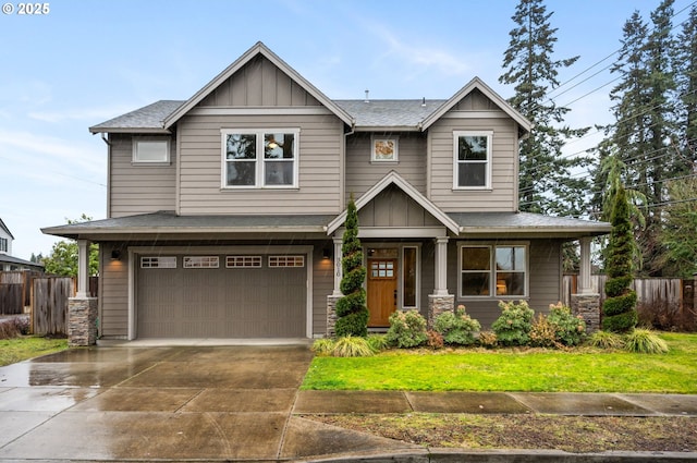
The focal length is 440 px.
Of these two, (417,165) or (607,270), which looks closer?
(607,270)

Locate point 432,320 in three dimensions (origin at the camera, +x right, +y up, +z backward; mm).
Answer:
(2088, -2209, -10984)

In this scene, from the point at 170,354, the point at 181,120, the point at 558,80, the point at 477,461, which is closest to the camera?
the point at 477,461

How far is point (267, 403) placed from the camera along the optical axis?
6.32 m

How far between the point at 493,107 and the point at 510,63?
16.9 meters

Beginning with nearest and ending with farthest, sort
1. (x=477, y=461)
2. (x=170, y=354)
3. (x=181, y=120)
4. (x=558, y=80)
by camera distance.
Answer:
(x=477, y=461), (x=170, y=354), (x=181, y=120), (x=558, y=80)

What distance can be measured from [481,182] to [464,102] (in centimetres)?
236

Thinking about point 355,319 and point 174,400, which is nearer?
point 174,400

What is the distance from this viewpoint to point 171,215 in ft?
40.6

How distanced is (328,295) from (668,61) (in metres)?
28.3

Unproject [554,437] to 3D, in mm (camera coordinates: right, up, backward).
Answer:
(2329, -2323, -5012)

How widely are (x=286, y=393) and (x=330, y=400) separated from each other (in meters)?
0.80

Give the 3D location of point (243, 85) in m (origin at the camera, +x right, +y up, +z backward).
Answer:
(-2.91, 4.04, -12.30)

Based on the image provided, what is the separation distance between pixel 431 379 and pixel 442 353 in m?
2.34

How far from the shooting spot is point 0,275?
22.1 metres

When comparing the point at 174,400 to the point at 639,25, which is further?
the point at 639,25

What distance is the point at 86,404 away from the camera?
20.6ft

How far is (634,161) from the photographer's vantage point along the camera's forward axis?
86.7 ft

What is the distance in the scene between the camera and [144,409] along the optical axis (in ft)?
20.0

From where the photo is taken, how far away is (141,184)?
12.8 m

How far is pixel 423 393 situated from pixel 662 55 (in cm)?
3096

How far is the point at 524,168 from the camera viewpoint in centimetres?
2669

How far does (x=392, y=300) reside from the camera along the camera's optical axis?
41.1 ft
